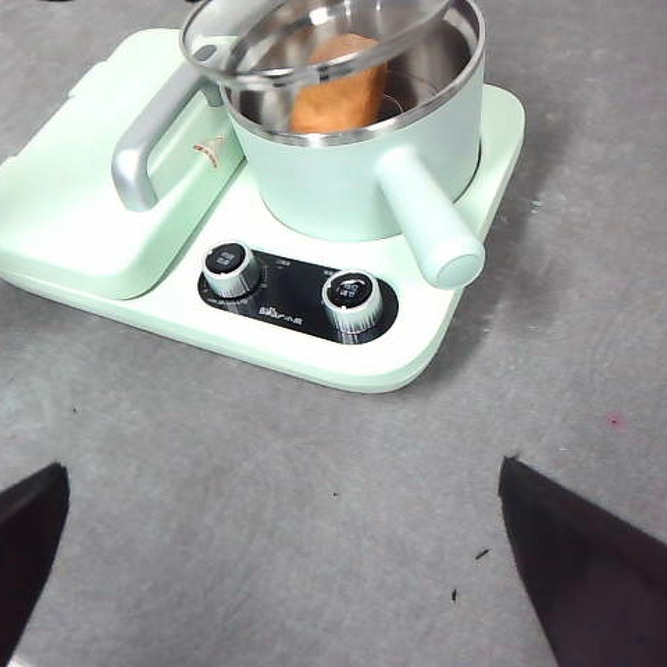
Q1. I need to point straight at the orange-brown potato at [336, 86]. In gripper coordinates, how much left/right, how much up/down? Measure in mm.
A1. right by 30 and up by 73

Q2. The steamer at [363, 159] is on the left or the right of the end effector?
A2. right

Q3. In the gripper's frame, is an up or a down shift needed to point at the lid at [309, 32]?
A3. up

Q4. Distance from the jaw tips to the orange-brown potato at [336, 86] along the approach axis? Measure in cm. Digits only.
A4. 28

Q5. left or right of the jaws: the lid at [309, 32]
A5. right

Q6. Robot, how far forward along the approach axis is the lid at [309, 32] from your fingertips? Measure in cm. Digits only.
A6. 32

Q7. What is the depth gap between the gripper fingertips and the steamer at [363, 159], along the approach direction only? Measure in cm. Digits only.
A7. 25

